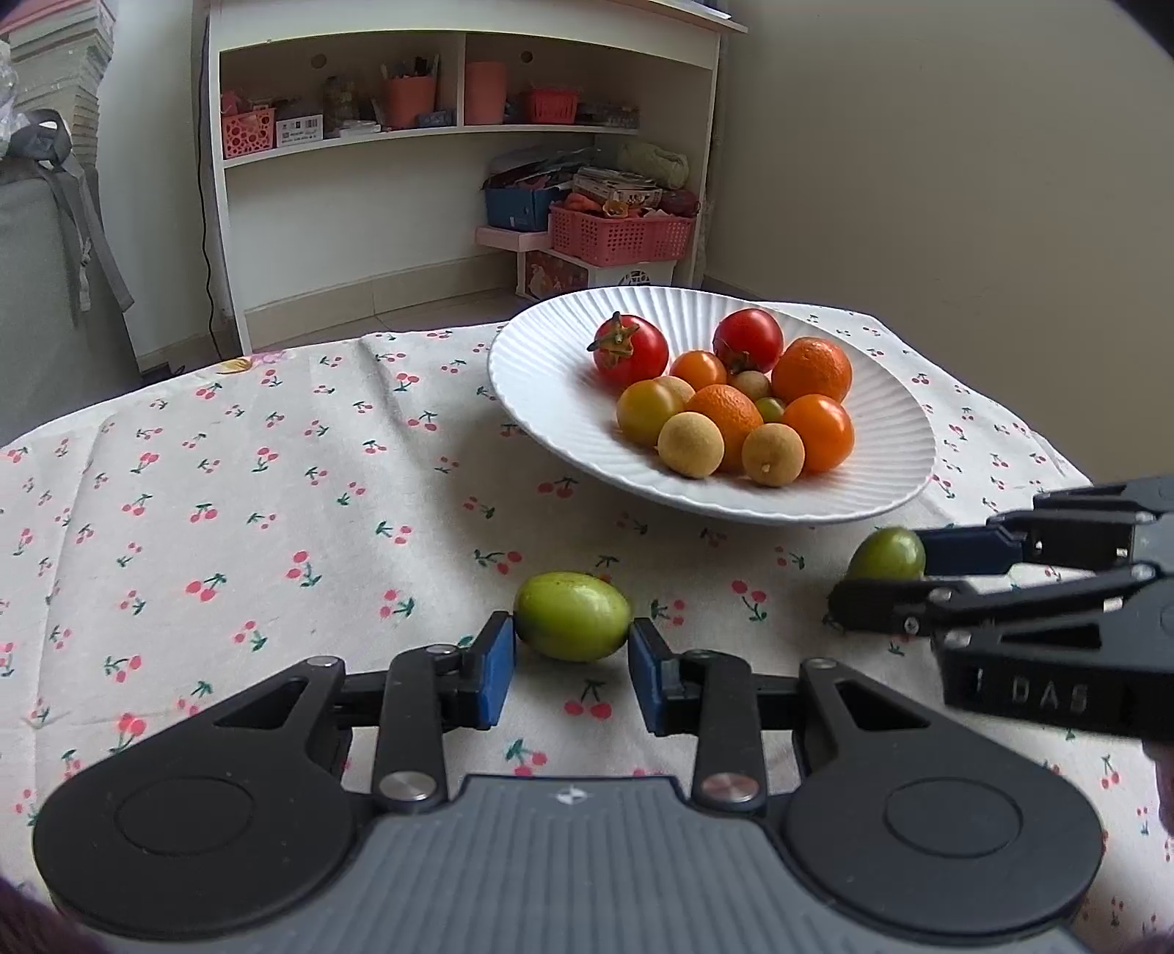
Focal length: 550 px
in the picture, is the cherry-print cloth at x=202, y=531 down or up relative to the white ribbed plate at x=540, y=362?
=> down
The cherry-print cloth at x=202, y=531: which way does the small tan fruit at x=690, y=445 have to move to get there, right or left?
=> left
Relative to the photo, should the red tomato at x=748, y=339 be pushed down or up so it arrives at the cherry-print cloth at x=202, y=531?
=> down
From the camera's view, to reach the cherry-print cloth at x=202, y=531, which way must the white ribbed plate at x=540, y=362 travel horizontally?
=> left
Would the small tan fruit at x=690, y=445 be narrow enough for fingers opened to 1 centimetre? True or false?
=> false
